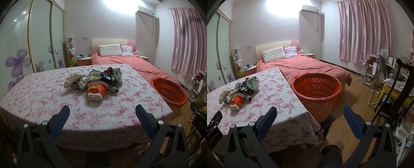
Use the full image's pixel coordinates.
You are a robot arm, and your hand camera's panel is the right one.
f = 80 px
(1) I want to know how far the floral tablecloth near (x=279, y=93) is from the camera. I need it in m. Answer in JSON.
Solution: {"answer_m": 0.34}
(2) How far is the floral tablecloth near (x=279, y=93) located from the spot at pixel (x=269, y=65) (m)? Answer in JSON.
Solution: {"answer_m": 1.65}
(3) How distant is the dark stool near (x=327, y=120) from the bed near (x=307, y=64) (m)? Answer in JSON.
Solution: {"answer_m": 1.27}
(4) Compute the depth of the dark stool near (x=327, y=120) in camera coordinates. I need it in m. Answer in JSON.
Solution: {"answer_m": 0.50}
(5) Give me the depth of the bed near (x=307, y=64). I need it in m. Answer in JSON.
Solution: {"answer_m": 1.58}
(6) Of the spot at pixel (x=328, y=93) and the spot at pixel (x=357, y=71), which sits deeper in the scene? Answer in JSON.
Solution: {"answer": "spot at pixel (x=357, y=71)"}
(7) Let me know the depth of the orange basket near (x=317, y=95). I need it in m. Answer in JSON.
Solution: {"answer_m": 0.60}
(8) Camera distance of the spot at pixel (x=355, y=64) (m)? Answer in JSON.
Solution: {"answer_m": 2.21}
